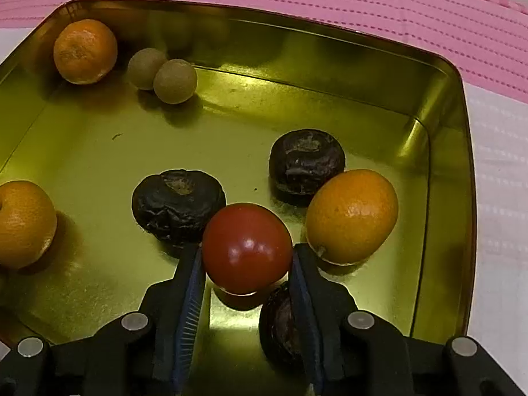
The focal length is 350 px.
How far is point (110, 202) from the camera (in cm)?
16.7
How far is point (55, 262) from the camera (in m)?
0.15
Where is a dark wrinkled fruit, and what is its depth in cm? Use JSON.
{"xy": [176, 203], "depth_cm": 13.1}
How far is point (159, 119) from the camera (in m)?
0.19
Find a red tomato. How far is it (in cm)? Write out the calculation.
Location: (246, 241)
Edge pixels: (247, 203), (247, 294)
Size in pixels = 294 − 203 = 91 px
Physical size ≈ 3.0 cm
Depth = focal length × physical size / size in pixels = 350 × 3.0 / 91 = 11.5 cm
